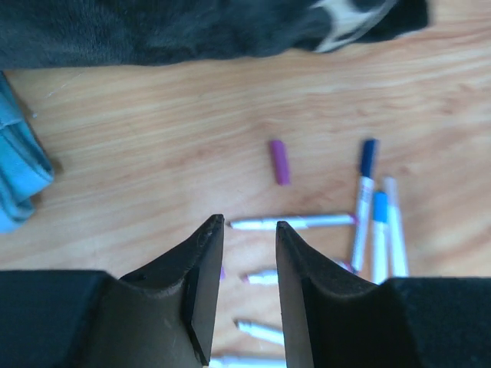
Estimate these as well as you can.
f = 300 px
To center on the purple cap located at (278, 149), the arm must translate right.
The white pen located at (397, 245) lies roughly 233 mm from the fingertips.
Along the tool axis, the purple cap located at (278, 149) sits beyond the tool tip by 122 mm.
